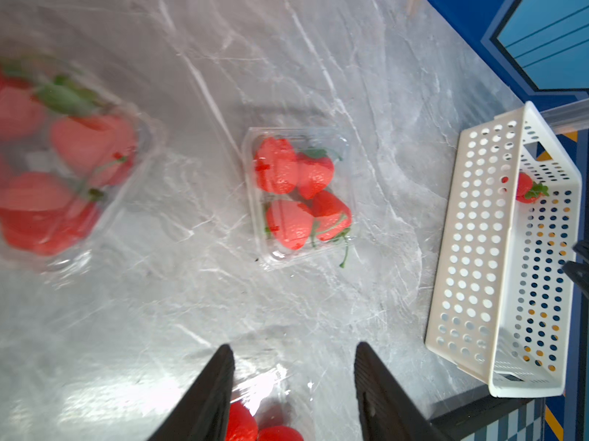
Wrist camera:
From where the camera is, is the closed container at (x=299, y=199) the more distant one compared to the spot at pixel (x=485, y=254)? nope
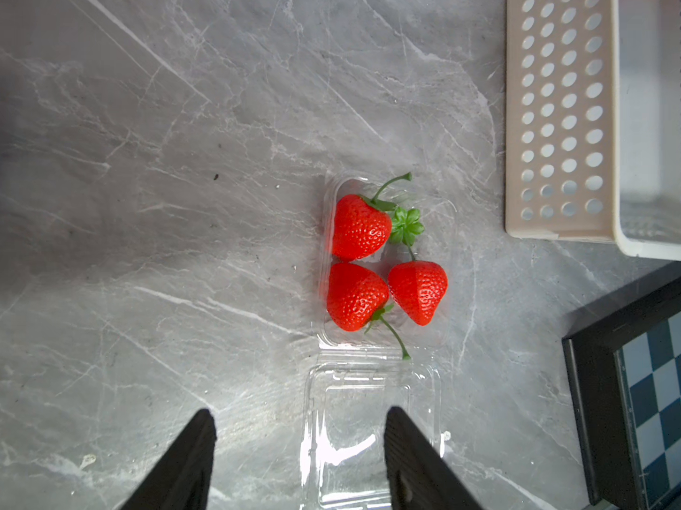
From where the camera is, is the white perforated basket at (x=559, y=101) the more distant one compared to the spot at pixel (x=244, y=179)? yep
